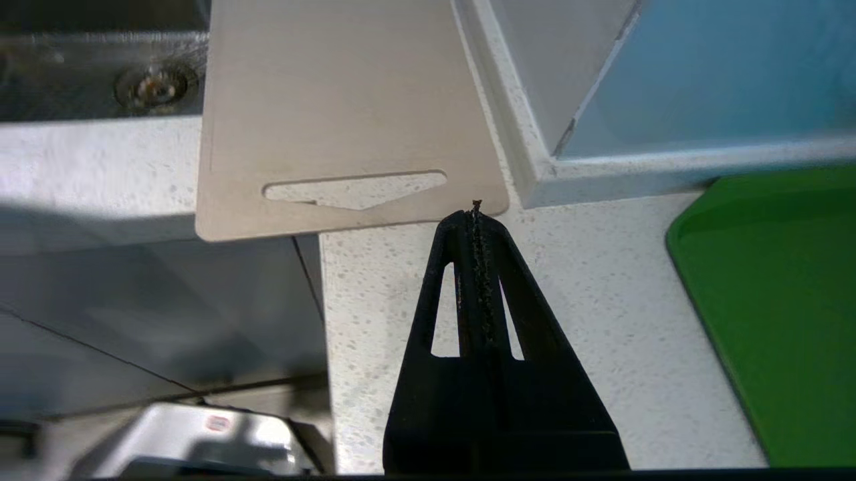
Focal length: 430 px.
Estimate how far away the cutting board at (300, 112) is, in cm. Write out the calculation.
Physical span: about 24.4 cm
Edges: (203, 121), (478, 97)
Span in the image = sqrt((478 - 203)^2 + (121 - 97)^2) = 276 px
Depth = focal length * physical span / span in the image = 430 * 24.4 / 276 = 38.0 cm
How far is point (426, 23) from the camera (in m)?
0.446
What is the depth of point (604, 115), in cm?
28.7
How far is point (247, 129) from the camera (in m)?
0.368
